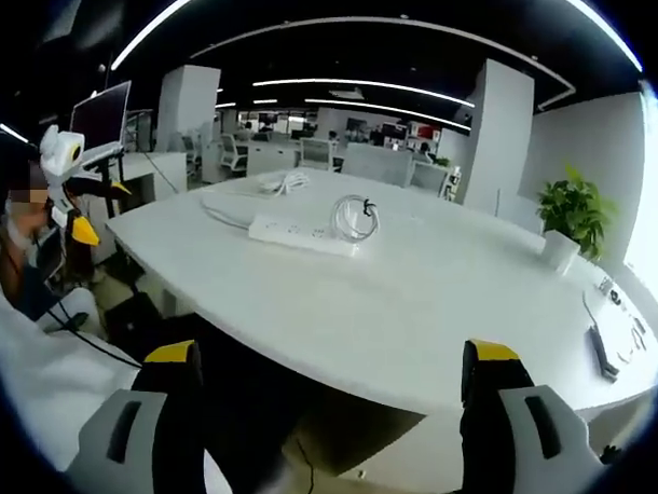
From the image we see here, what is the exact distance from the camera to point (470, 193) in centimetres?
236.9

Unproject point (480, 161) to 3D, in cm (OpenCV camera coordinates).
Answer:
(181.4, -103.4, 215.9)

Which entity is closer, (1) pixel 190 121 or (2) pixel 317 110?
(1) pixel 190 121

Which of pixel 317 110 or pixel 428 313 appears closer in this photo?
pixel 428 313

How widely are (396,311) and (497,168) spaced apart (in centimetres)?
283.9

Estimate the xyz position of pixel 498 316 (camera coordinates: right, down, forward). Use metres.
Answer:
(0.281, 0.116, 0.288)

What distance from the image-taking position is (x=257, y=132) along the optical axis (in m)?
4.726

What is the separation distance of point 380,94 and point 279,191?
16.590 ft

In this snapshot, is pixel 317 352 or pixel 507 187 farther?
pixel 507 187

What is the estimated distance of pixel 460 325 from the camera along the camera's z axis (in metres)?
0.271

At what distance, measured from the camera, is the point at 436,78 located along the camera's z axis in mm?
2969

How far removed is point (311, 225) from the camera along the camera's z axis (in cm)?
44.2

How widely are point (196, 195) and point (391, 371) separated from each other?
0.718 m

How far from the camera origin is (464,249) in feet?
1.703

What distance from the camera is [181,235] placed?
39.6cm

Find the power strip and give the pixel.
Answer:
(303, 236)

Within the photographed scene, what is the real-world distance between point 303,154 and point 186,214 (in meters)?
2.525

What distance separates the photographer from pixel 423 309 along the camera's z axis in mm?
298
